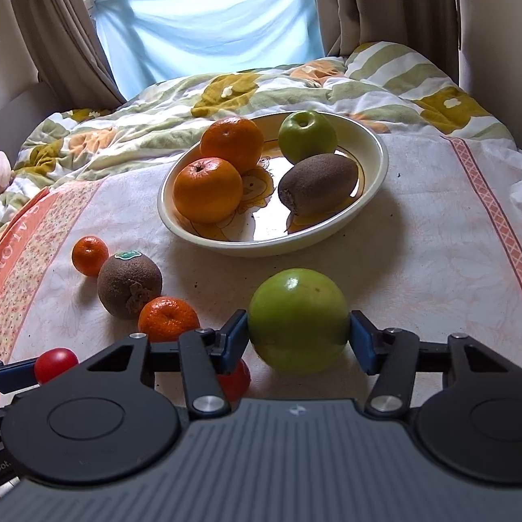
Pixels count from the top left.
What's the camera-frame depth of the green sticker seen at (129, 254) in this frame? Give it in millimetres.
197 mm

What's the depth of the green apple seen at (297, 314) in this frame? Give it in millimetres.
117 mm

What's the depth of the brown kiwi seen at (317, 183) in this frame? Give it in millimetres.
208 mm

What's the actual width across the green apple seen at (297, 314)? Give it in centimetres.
4.3 cm

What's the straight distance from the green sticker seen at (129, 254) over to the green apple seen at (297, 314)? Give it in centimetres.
14.8 cm

